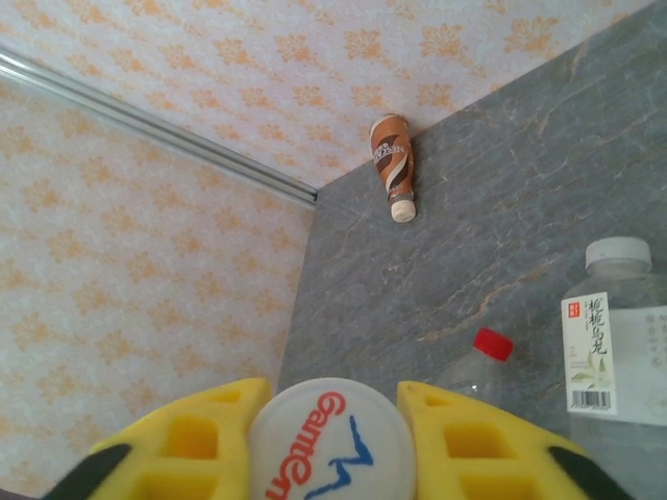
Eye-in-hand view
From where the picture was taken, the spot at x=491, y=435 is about 67 mm away.
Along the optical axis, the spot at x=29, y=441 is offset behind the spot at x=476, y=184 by 127 mm.
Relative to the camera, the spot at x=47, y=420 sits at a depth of 627 mm.
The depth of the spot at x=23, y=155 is 663 mm.
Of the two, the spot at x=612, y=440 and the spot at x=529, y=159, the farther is the spot at x=529, y=159.
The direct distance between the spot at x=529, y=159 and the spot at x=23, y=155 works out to 760 mm.
